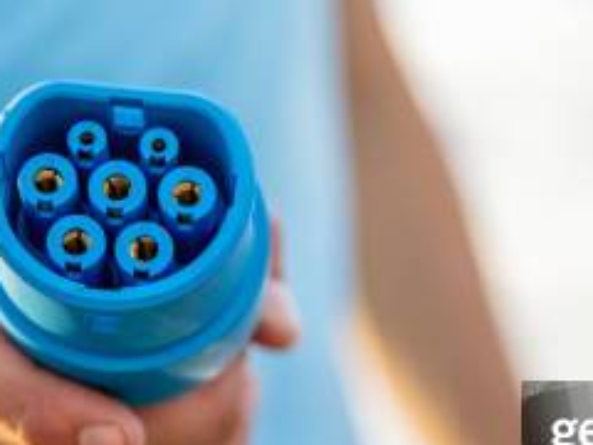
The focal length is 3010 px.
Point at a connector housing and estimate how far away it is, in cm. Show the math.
Position in the image: (109, 305)
Edge pixels: (50, 82), (189, 386)
Size in the image = sqrt((189 - 50)**2 + (386 - 82)**2) = 334 px
Real size ~ 7.2 cm
Depth = focal length * real size / size in the image = 3010 * 7.2 / 334 = 64.9 cm
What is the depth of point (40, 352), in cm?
64.8
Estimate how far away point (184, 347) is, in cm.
65.4
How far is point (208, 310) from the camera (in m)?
0.654
